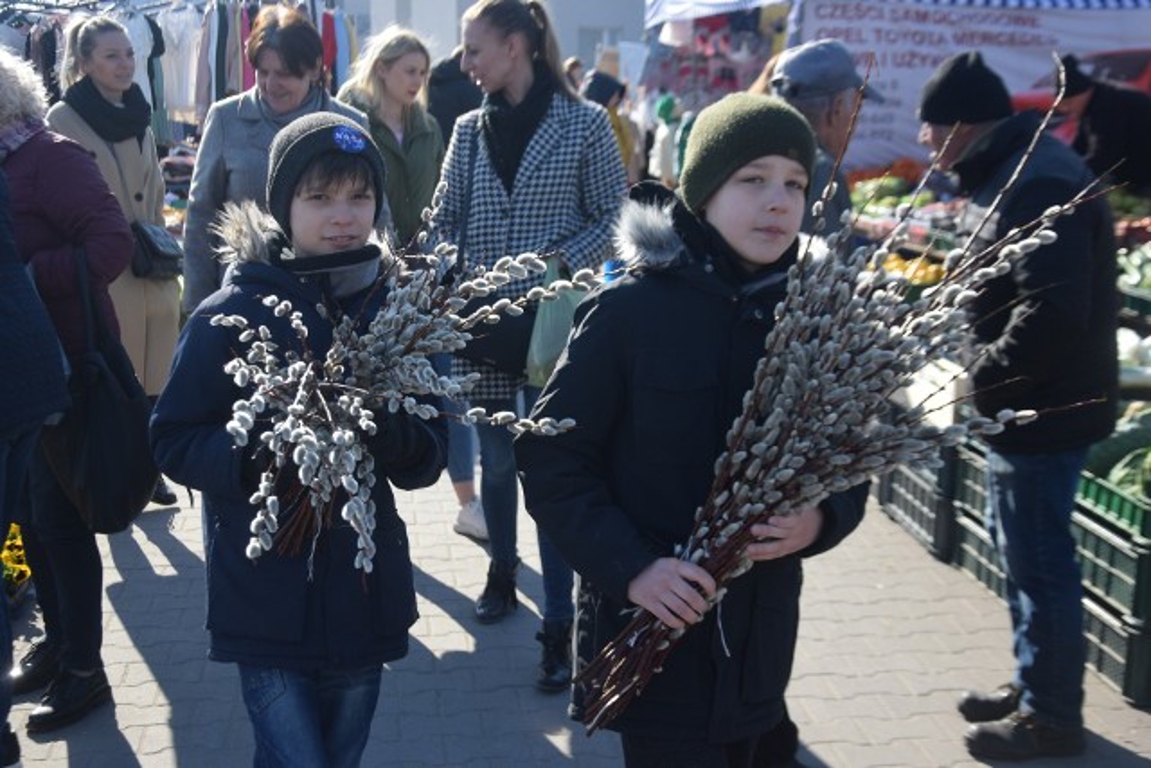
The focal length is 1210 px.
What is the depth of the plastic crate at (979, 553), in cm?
498.0
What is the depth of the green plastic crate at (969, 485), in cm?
496.1
